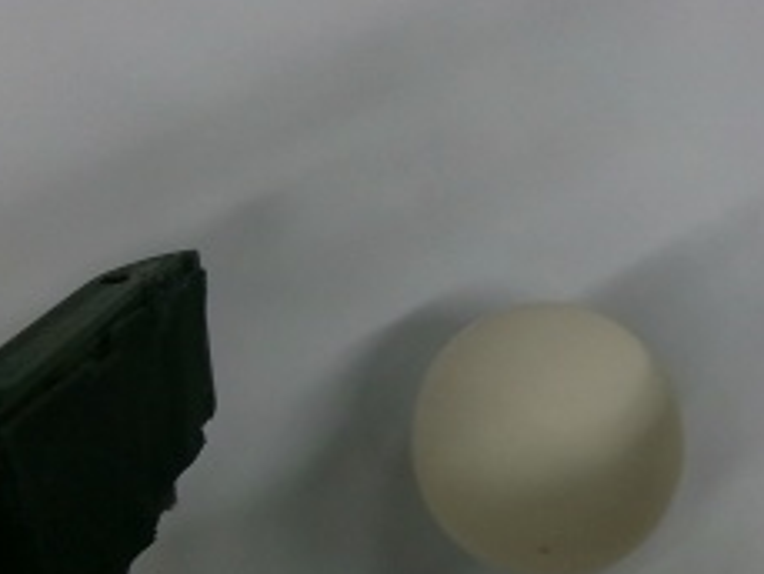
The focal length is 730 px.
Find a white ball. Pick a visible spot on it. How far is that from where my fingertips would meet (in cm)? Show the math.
Where the fingertips would meet: at (532, 308), depth ≈ 11.4 cm
White ball: at (545, 425), depth ≈ 9.2 cm
Forward = object depth − fingertip depth = 9.2 − 11.4 = -2.2 cm
Right of the fingertips ≈ 0.0 cm
Down from the fingertips ≈ 1.3 cm
Total distance = √(forward² + right² + down²) = √((-2.2)² + 0.0² + 1.3²) = 2.6 cm
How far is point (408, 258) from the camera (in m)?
0.134
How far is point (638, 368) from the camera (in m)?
0.098
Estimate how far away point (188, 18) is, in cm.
14.2
